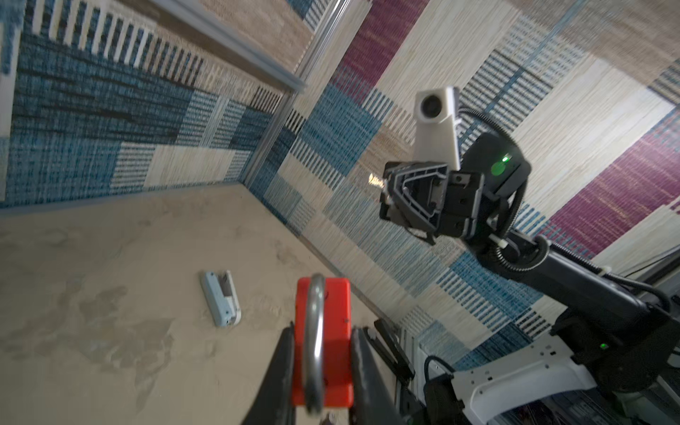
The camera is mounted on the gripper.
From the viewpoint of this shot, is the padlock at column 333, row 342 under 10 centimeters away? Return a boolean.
true

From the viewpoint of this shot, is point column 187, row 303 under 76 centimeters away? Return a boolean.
true

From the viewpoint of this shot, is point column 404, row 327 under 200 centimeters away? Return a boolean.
true

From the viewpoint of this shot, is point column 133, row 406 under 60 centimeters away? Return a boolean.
true

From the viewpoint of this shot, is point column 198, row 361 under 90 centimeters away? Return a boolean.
true

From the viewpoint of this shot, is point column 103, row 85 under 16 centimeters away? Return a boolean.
false

